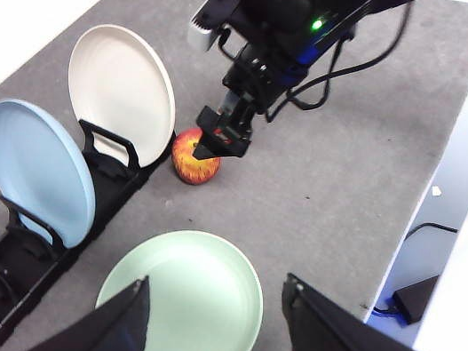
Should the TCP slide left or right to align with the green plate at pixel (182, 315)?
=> Should be left.
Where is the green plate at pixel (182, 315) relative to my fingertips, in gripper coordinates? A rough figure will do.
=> It's 4 centimetres left, 22 centimetres down and 30 centimetres forward in the gripper's frame.
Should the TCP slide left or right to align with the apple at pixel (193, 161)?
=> Should be left.
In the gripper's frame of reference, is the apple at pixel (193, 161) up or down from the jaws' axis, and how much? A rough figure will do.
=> The gripper's vertical error to the apple at pixel (193, 161), expressed in its own frame, is 6 centimetres down.
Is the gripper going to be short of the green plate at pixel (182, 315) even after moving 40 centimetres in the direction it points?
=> No
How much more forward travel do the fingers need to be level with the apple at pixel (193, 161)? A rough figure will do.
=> It's 42 centimetres.
